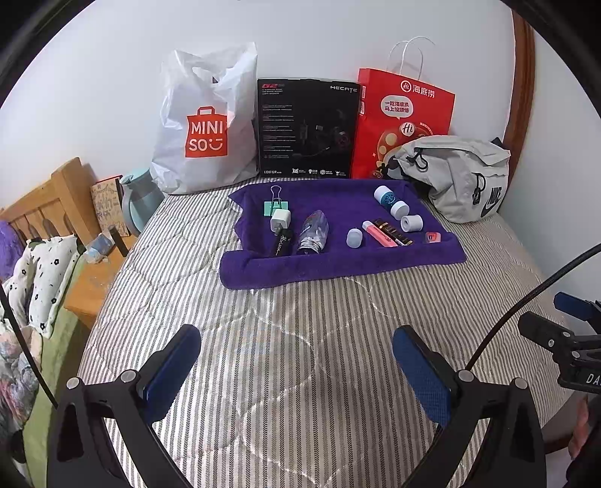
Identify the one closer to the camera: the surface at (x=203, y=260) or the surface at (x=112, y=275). The surface at (x=203, y=260).
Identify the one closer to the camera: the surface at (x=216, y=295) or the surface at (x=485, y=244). The surface at (x=216, y=295).
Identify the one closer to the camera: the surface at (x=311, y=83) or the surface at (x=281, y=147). The surface at (x=311, y=83).
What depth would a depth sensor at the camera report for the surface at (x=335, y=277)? About 310mm.
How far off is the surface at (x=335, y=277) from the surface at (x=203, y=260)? About 197mm.
